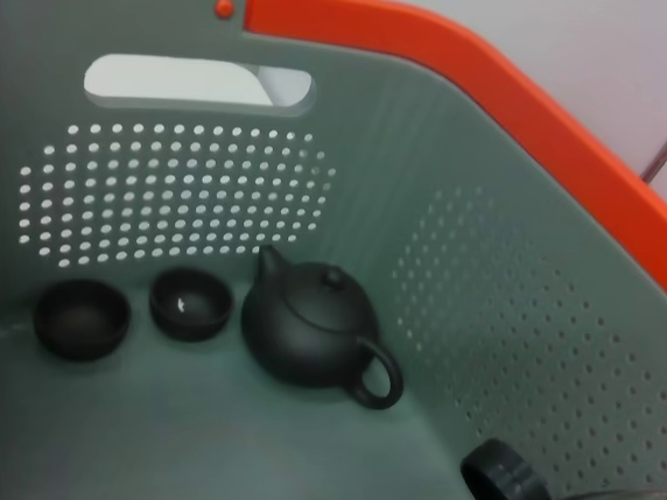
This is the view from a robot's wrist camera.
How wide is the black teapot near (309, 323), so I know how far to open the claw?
84 millimeters.
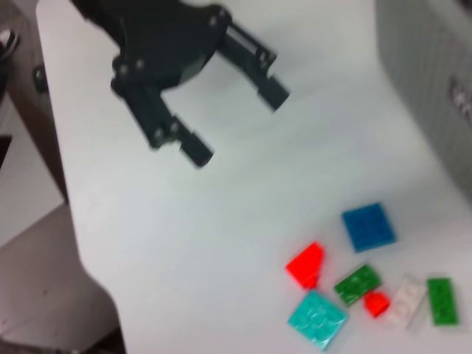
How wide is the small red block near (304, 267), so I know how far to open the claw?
26 millimeters.
